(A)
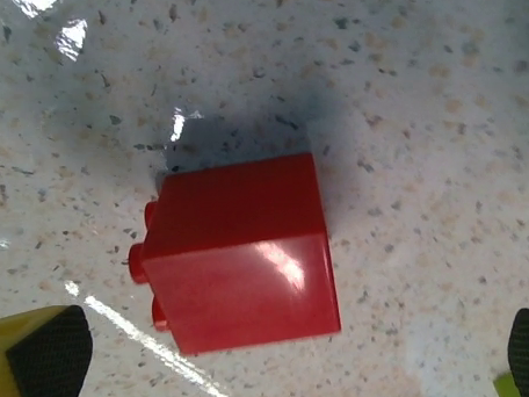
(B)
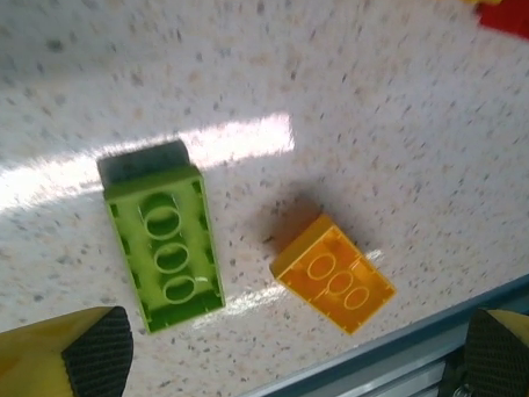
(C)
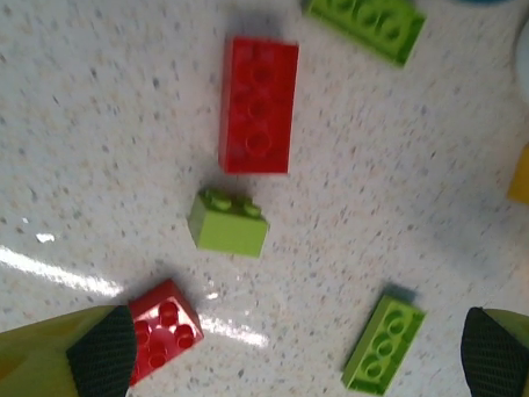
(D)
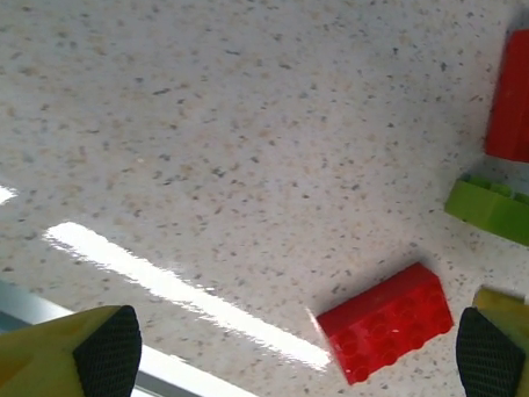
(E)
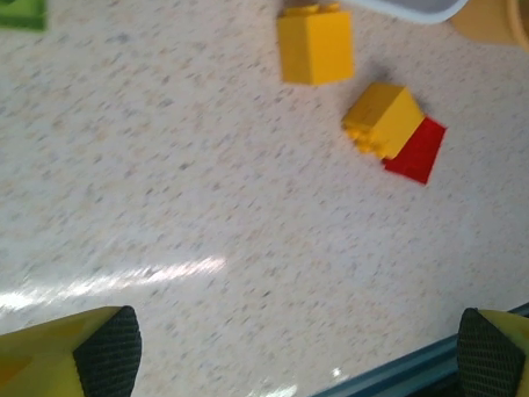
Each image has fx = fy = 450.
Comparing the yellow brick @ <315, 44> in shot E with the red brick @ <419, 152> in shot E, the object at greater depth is the red brick.
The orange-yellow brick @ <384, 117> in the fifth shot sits 291 mm from the camera.
